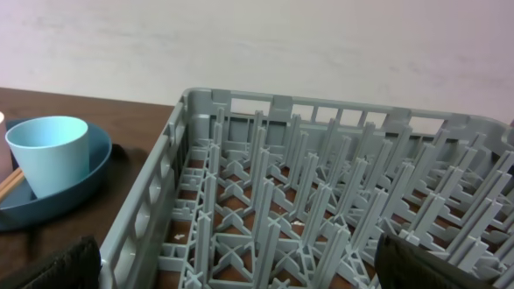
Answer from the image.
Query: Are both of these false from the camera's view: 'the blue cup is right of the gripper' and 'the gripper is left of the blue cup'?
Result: yes
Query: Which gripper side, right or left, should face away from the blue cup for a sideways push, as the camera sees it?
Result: right
